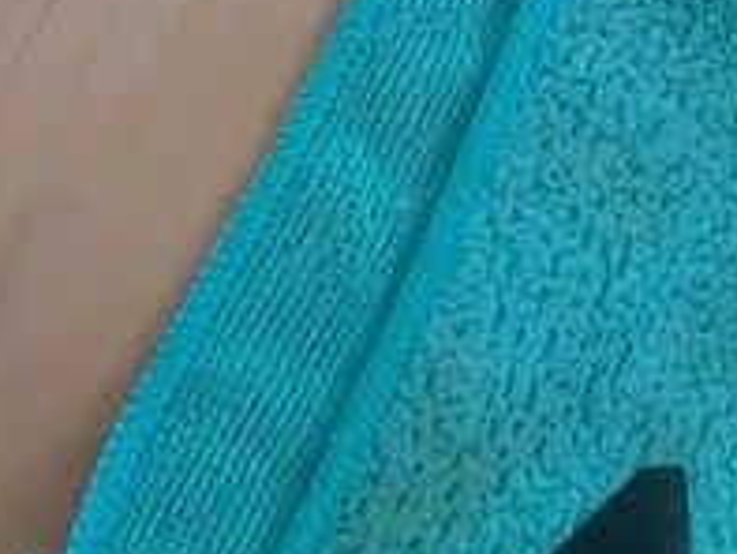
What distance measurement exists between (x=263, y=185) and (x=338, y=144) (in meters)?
0.01

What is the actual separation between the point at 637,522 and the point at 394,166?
11.9cm

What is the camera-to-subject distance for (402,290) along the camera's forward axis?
0.650ft

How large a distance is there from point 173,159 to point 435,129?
4.1cm

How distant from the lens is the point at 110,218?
185 mm

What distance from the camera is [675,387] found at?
0.706 ft

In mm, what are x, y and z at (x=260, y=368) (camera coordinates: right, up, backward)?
(-15, -14, -190)

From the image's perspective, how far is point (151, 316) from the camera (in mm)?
187

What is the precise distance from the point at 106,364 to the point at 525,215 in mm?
70

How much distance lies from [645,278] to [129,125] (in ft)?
0.29

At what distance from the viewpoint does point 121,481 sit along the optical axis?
0.18 metres

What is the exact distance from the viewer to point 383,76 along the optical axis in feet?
0.65

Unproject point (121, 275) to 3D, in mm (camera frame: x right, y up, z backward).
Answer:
(-34, 0, -186)

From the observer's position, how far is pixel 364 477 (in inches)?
7.70

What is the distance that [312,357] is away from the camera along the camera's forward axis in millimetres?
193

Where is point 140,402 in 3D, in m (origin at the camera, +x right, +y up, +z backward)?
(-0.031, -0.018, -0.185)

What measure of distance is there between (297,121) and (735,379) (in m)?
0.09

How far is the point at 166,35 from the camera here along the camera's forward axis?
7.38 inches
